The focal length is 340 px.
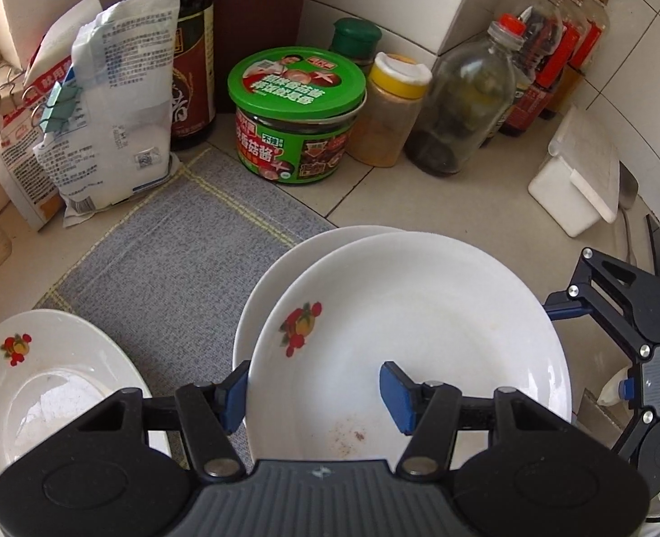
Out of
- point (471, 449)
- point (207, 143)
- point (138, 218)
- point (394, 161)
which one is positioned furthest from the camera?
point (394, 161)

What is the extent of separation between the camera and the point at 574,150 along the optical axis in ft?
0.959

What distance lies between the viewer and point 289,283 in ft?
0.652

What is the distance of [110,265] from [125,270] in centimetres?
1.4

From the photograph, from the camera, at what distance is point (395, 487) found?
5.2 centimetres

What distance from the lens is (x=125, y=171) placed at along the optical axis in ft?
0.673

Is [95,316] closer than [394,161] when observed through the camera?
Yes

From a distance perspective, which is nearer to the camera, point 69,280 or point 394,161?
point 69,280

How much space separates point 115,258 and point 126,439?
194 mm

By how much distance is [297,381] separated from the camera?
0.484 feet

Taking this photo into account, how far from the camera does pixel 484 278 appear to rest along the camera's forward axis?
17.5cm

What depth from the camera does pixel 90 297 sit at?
19.4 centimetres

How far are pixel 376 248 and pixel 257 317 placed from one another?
7.6 centimetres

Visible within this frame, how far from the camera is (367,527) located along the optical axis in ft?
0.140

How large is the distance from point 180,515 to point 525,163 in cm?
47.8

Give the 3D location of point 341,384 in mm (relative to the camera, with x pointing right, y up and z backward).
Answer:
(6, -56, -155)

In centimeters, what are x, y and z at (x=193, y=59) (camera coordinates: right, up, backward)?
(-9.6, 15.2, -19.5)

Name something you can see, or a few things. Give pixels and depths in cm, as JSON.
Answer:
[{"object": "placemat", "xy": [180, 274], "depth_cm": 21.5}, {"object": "top plate", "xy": [438, 310], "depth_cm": 17.8}]
